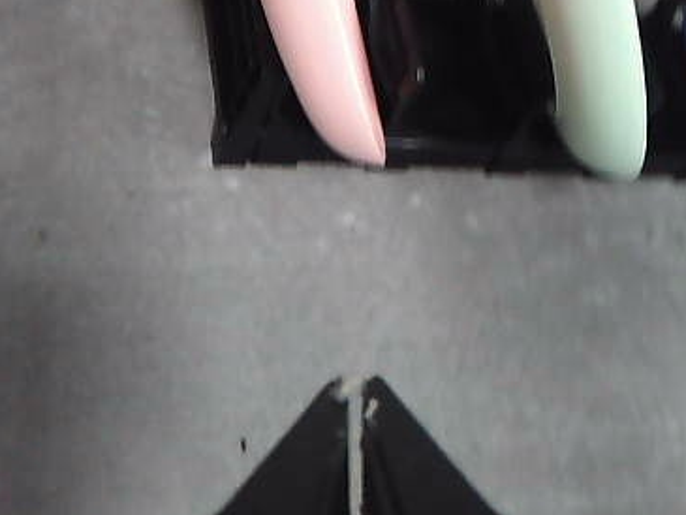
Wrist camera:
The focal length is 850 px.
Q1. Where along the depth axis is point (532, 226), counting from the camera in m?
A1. 0.473 m

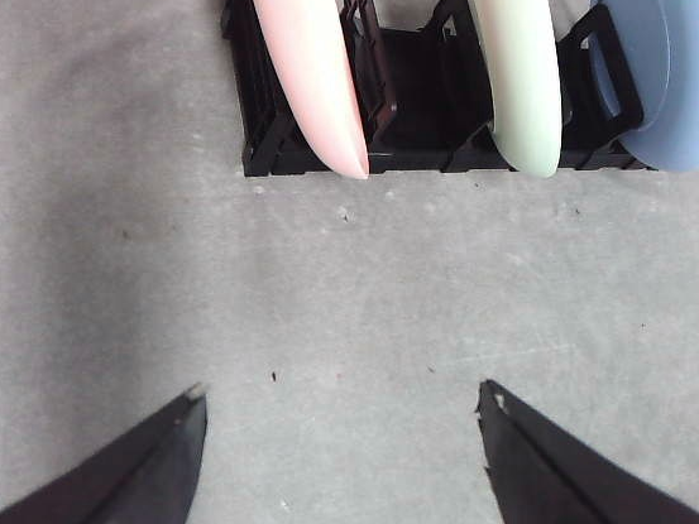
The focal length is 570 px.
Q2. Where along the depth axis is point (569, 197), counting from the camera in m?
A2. 0.496 m

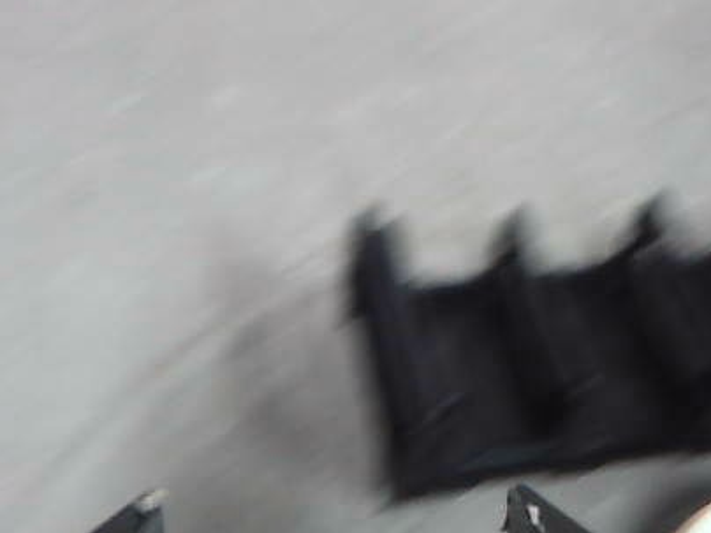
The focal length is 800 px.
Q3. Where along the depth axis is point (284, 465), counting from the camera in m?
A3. 0.384 m

